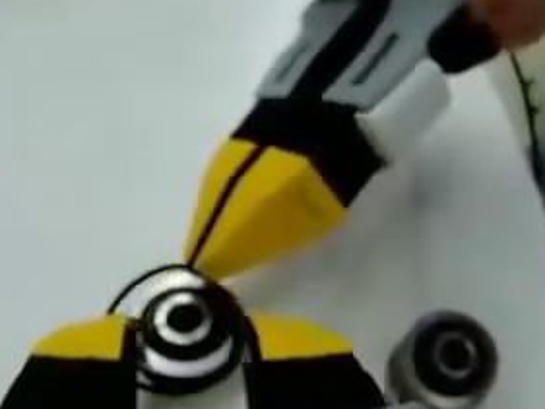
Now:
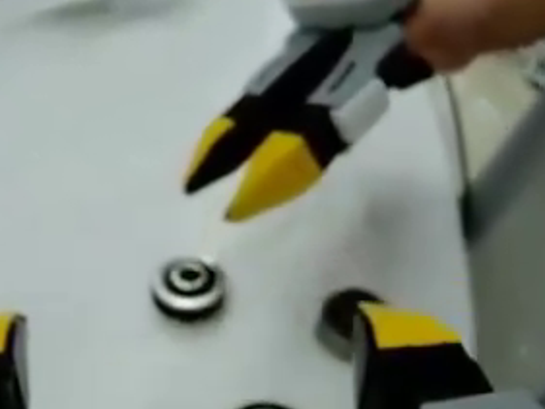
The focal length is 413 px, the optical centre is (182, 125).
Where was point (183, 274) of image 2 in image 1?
[177, 320]
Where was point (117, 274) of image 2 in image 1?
[77, 309]
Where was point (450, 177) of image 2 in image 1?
[513, 128]
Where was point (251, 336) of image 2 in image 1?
hidden
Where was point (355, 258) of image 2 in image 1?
[427, 255]
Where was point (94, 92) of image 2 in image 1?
[55, 41]
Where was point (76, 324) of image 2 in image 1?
hidden
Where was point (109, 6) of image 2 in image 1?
out of view
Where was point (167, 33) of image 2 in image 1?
out of view
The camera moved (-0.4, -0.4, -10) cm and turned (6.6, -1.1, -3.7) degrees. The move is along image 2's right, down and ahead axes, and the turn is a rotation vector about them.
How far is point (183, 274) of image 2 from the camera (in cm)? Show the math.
Same point in image 1: (177, 320)
Lens distortion: too large to triangulate
Depth by eye ~ 22.0 cm
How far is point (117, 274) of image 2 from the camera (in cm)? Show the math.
Same point in image 1: (77, 309)
Lens distortion: too large to triangulate
Depth by eye ~ 24.4 cm
